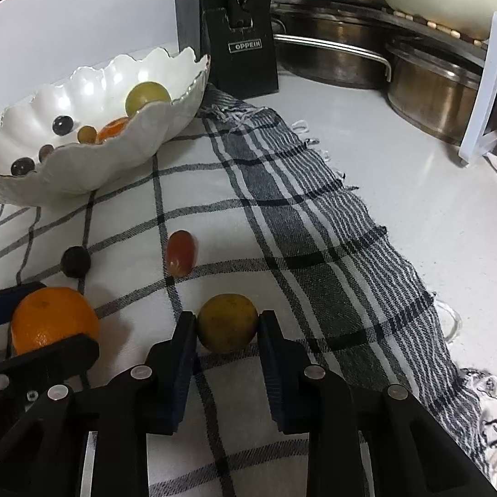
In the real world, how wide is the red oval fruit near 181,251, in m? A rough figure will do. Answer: It's about 0.02 meters across.
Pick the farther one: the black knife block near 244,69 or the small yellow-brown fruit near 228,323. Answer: The black knife block, it's more distant.
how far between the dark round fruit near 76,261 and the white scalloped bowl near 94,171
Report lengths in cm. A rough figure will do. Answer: approx 6 centimeters
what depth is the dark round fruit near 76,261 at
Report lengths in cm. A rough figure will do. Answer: 16 centimeters.
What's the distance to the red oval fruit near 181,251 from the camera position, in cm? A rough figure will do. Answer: 16 centimeters from the camera.
